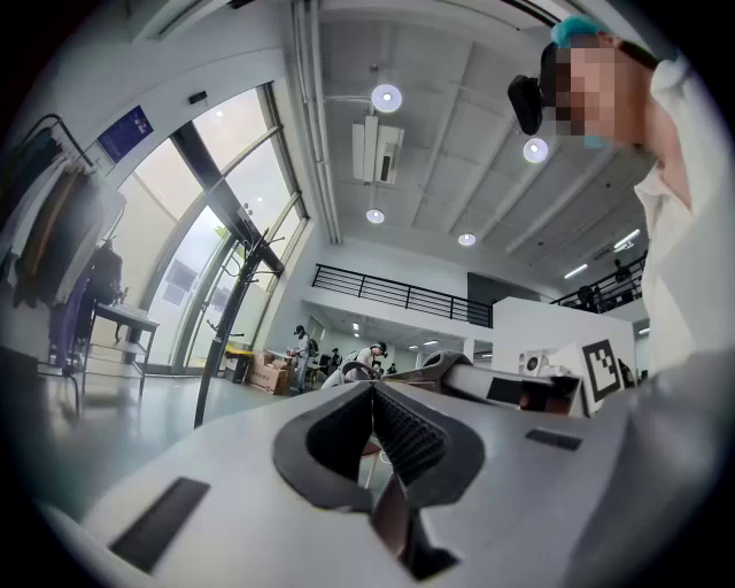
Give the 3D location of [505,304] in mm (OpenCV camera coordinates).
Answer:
(4187, 276, 4536)

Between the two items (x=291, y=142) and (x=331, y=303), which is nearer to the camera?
(x=291, y=142)

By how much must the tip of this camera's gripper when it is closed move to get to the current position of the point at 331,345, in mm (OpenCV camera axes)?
(-1838, 2318, 7966)

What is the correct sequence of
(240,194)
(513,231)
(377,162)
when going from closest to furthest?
(240,194) < (377,162) < (513,231)

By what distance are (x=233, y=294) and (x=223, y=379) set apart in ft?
9.273

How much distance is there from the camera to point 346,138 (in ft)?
11.178

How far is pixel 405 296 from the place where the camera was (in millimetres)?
5269

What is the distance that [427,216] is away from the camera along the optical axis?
5.417 metres

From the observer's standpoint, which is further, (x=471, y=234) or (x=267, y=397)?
(x=471, y=234)

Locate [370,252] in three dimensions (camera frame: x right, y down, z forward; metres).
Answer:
(0.032, -1.484, 5.754)

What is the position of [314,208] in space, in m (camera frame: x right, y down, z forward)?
(-1.472, -2.335, 4.227)

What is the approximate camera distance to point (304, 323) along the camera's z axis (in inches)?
215.72

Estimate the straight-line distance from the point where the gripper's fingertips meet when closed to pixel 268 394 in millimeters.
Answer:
3556

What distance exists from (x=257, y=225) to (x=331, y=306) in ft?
9.167

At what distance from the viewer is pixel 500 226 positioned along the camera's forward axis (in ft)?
15.987

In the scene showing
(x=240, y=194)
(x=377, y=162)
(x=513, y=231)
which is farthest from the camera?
(x=513, y=231)

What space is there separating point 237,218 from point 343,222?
433.4cm

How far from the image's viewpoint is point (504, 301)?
461.2 cm

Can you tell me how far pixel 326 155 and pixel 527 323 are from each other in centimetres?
613.3

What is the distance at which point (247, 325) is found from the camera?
3132mm

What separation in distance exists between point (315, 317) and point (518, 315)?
6854mm

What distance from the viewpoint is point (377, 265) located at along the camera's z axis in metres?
5.582

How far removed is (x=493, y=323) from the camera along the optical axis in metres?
4.943

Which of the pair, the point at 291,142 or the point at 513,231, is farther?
the point at 513,231

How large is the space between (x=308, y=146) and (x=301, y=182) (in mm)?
870

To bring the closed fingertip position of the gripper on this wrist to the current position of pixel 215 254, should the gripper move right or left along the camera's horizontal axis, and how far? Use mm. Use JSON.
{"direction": "left", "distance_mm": 2256}

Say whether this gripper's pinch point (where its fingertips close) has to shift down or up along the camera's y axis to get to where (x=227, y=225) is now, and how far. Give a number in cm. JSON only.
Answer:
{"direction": "up", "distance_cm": 112.1}
